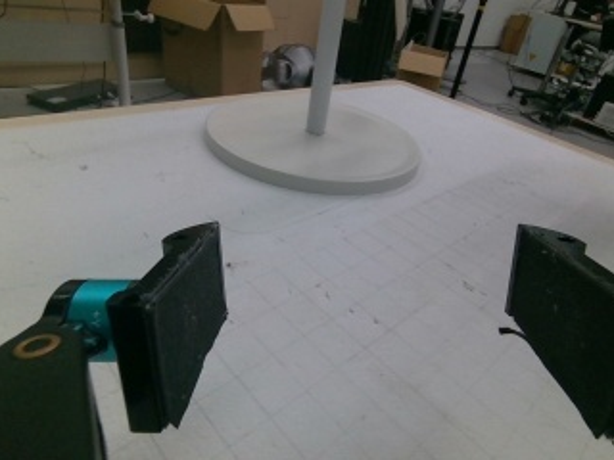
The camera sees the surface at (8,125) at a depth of thirty-six centimetres.
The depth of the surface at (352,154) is thirty-eight centimetres.
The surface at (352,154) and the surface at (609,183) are thirty centimetres apart.
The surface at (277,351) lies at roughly twenty centimetres from the camera.
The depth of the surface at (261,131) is thirty-nine centimetres.
